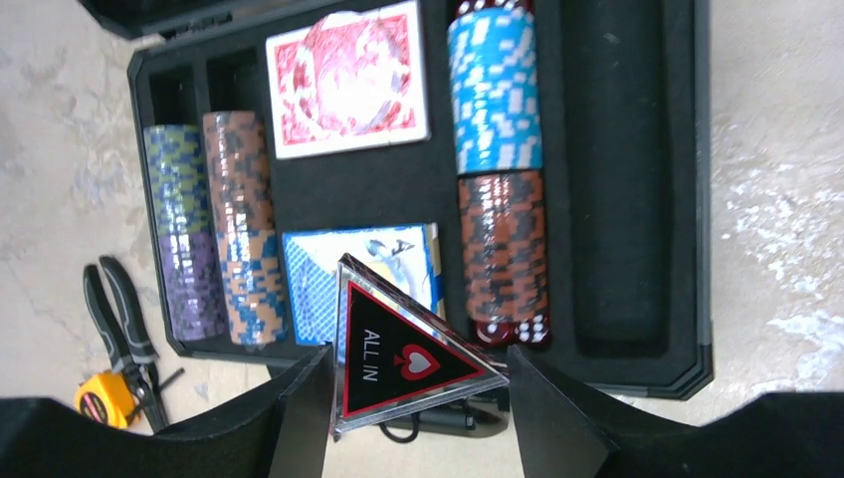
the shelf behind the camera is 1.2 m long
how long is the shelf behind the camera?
the shelf is 1.2 m long.

Estimate the distance from the camera to the green-and-purple chip column at pixel (184, 228). Answer in m. Round it.
0.27

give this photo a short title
gripper over an open poker set

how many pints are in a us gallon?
8 pints

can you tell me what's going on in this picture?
a gripper is holding a triangular all in marker over an open black case with poker chips, cards and dice.

Depth estimate for the red card deck at pixel (347, 79), please. Answer in m. Round it.
0.21

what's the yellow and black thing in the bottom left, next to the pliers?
it looks like a small tape measure.

Before I do anything, I need to know how wide the orange-and-blue chip column at pixel (244, 228) is. Answer in m. Round it.
0.04

How long would a straight line from the orange-and-blue chip column at pixel (244, 228) to the blue-and-brown chip column at pixel (497, 168) be, in m? Round it.
0.15

